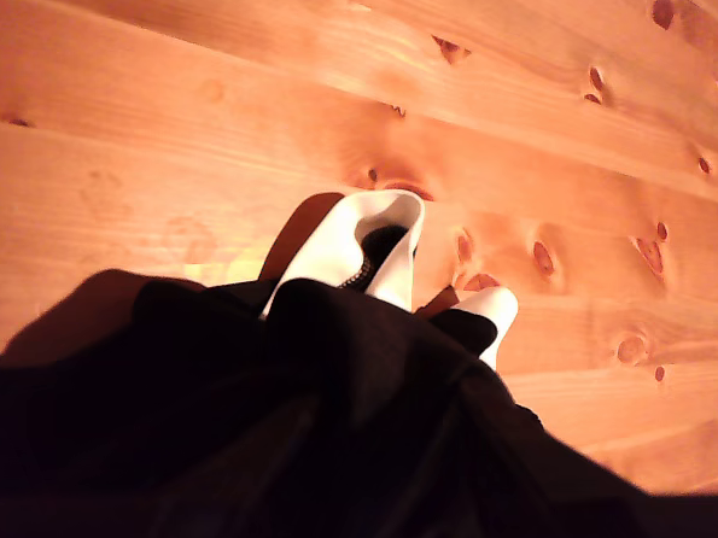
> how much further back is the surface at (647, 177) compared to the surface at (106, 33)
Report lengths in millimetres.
Roughly 211 mm
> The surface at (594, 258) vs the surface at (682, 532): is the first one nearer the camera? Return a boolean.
False
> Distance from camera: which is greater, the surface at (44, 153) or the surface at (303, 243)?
The surface at (303, 243)
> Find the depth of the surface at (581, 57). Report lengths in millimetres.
Roughly 383 mm
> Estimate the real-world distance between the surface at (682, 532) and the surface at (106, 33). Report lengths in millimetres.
Roughly 229 mm
